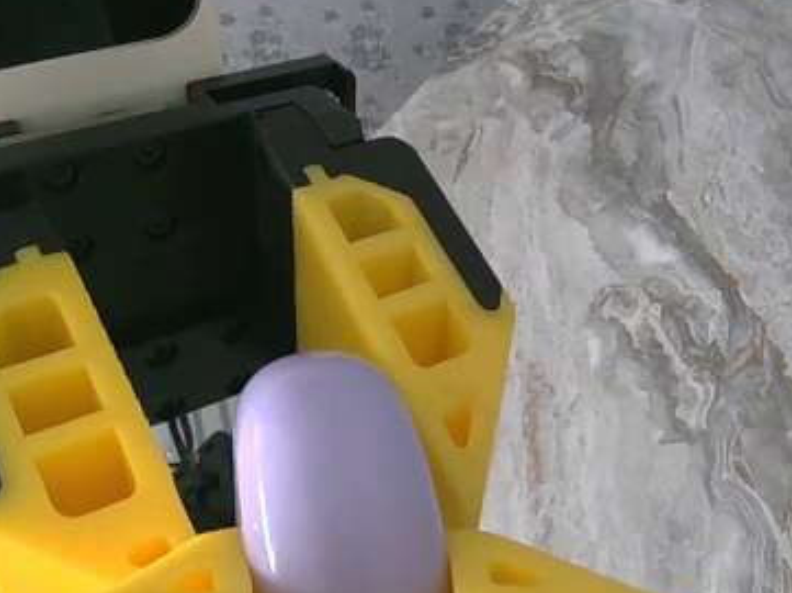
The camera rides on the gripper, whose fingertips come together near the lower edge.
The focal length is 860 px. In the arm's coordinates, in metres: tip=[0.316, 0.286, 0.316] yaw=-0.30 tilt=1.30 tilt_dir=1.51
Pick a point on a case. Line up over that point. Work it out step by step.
Case: pixel (338, 541)
Going straight down, the gripper lands at: (354, 578)
Error right in the picture: about 0.010 m
Error up in the picture: about -0.003 m
Picture right, in the arm's axes = (cos(yaw), sin(yaw)) = (cos(-0.30), sin(-0.30)) = (0.955, -0.296)
Picture up, in the arm's axes = (-sin(yaw), cos(yaw)) = (0.296, 0.955)
Move = error right * picture right + error up * picture up = 0.010 * (0.955, -0.296) + (-0.003) * (0.296, 0.955) = (0.009, -0.006) m
Goal = tip + move = (0.316, 0.286) + (0.009, -0.006) = (0.325, 0.280) m
Distance to move = sqrt(0.009^2 + (-0.006)^2) = 0.011 m
Already lined up (within 0.02 m)? 0.011 < 0.02, so yes
